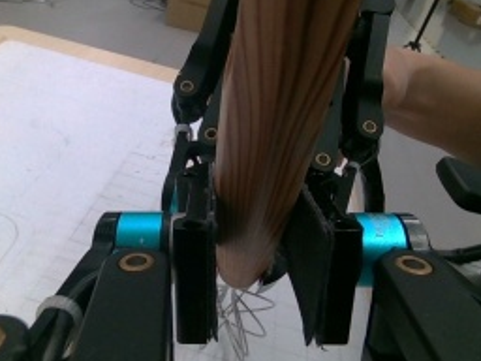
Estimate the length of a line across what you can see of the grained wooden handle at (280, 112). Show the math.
True span ~ 2.0 cm
Edges: (222, 95), (321, 125)
Apparent span = sqrt((321 - 222)**2 + (125 - 95)**2) = 103 px
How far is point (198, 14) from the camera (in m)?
2.85
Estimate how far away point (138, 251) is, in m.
0.07
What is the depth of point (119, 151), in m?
0.42
